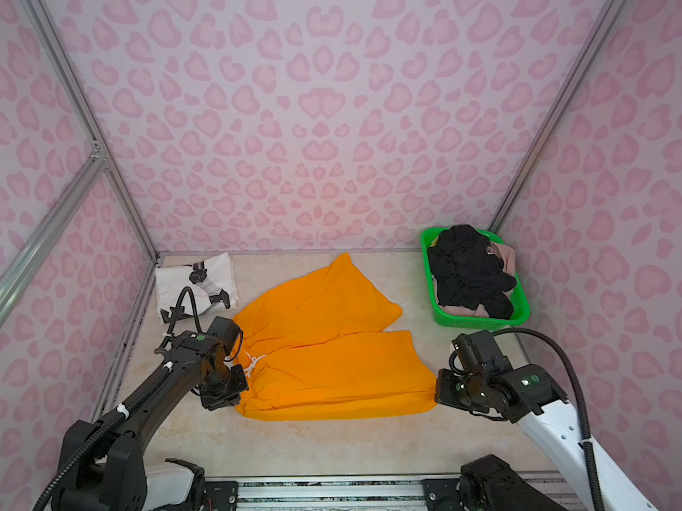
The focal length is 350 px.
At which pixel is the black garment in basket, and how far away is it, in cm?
(467, 276), 102.0 cm
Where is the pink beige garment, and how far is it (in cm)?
(507, 254), 105.5 cm
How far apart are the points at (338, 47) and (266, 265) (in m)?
0.66
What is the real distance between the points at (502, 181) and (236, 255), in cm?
88.9
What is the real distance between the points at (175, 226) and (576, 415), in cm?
113.7
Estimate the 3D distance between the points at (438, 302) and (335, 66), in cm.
69.0
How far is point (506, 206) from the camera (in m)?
1.09
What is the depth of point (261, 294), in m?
1.11
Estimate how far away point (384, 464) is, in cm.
80.0
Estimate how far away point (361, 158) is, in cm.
100.1
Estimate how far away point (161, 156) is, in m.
0.99
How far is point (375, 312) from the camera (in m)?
1.05
